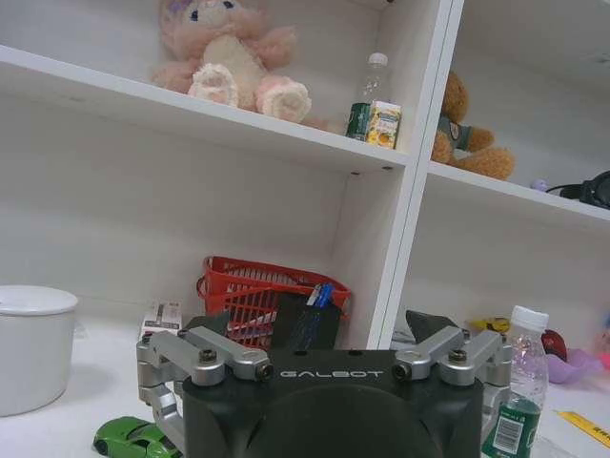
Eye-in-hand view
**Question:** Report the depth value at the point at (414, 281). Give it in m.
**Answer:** About 0.847 m.

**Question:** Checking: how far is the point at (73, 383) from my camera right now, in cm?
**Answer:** I'd estimate 39.8 cm.

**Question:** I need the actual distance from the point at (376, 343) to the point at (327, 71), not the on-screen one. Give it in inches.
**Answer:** Estimated: 20.9 in.

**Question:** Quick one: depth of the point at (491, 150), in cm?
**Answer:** It's 63.9 cm away.

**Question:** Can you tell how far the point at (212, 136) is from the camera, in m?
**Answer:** About 0.632 m.

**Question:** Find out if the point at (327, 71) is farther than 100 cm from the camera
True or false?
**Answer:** False.

